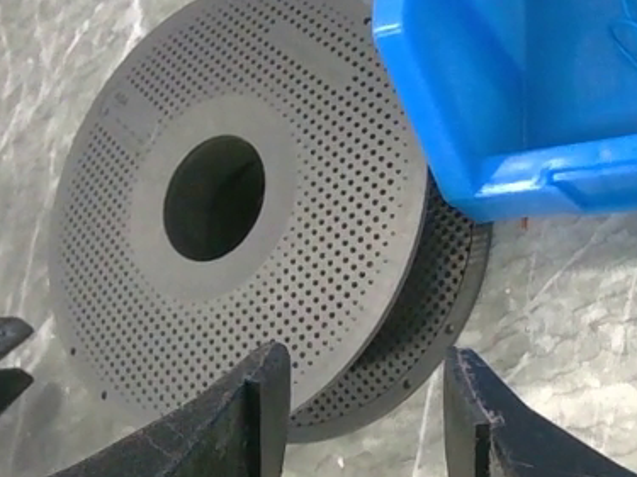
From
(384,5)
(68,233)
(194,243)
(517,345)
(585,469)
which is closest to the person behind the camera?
(585,469)

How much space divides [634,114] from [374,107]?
0.105m

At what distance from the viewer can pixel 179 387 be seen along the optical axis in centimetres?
29.9

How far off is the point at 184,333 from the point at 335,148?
97 millimetres

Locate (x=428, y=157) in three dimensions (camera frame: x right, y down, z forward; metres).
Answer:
(0.039, -0.028, 0.255)

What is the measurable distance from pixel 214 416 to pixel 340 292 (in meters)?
0.161

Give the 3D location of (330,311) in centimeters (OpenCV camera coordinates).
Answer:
(0.5, 2.7, 26.7)

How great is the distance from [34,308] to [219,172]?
0.195 m

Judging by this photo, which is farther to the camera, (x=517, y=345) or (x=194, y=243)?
(x=194, y=243)

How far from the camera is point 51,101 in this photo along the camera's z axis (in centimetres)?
51.0

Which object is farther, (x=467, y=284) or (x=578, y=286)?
(x=467, y=284)

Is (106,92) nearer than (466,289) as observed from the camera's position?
No

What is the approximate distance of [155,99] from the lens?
0.348m

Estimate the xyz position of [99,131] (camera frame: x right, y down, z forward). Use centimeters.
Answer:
(-10.3, -5.0, 36.5)

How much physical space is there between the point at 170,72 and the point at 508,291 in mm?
181

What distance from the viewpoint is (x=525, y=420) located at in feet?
0.333

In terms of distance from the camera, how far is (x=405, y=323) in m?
0.317

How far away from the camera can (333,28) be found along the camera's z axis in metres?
0.300

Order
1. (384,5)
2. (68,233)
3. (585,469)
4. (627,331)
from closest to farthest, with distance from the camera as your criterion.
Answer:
(585,469) < (384,5) < (627,331) < (68,233)

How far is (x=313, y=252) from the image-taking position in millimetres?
278

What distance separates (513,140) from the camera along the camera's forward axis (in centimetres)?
29.9

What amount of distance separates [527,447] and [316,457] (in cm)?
25.5

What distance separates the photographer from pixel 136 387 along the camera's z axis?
0.311 meters
